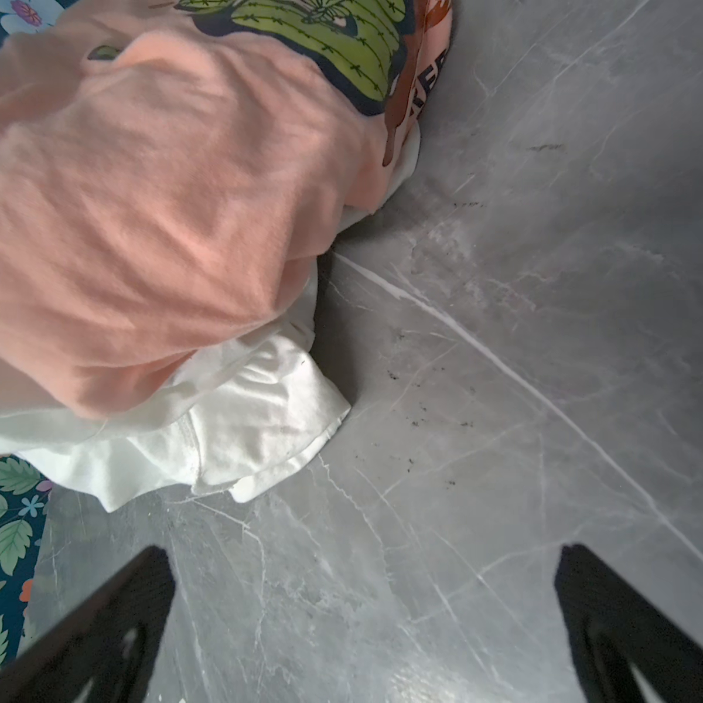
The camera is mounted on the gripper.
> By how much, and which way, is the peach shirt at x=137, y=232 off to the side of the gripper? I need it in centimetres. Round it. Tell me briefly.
It comes to 8 centimetres to the left.
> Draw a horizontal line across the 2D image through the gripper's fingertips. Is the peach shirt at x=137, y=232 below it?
No.
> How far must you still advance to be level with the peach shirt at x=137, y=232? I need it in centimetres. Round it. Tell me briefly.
About 8 centimetres along the axis.
